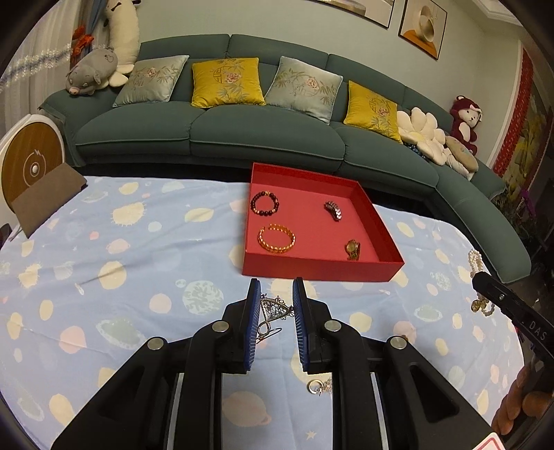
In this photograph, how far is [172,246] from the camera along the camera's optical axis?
286 mm

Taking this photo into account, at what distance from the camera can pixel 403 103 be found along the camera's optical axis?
130.1 centimetres

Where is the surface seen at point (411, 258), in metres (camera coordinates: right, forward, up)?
(0.271, 0.375, -0.053)

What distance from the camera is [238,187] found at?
1.402 feet

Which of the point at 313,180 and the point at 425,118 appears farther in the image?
the point at 425,118

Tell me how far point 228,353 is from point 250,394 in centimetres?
15.7

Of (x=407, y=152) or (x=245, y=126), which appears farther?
(x=407, y=152)

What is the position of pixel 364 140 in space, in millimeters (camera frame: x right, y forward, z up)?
(447, 981, 479)

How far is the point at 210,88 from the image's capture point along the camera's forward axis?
0.95m

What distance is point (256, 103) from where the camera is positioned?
1.05 metres

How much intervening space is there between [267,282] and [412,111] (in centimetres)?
174.8

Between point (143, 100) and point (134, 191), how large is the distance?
3.274 ft

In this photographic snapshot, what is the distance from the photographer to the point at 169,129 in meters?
0.77

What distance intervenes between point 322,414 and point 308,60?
1.69 metres

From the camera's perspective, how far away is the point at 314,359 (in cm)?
6.5

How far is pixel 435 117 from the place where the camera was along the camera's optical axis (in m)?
1.35

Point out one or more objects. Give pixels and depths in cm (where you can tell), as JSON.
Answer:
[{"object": "gold bangle", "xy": [276, 238]}, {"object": "red tray", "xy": [321, 268], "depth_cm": 27.5}, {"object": "silver band", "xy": [333, 209]}, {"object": "dark bead bracelet", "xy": [264, 204]}, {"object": "brown board", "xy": [48, 197]}, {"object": "small gold watch", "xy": [353, 249], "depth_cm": 34.6}]

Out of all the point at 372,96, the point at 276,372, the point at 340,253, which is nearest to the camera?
the point at 276,372
